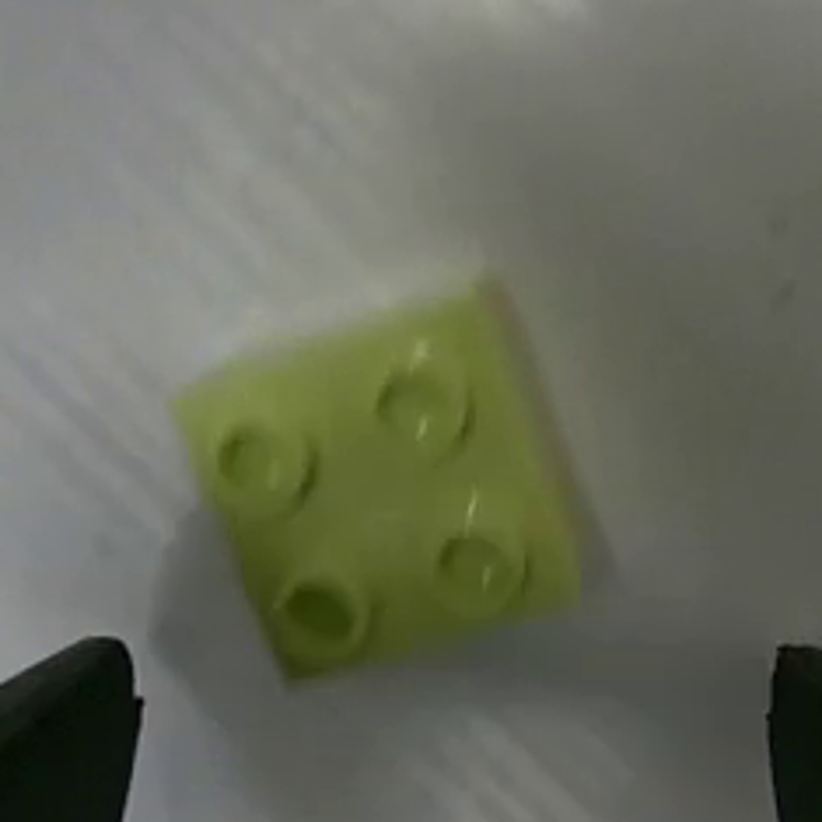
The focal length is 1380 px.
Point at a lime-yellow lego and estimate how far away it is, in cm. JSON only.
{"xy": [390, 522], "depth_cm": 13.1}
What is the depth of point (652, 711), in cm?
15.6
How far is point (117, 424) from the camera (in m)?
0.151
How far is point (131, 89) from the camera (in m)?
0.139
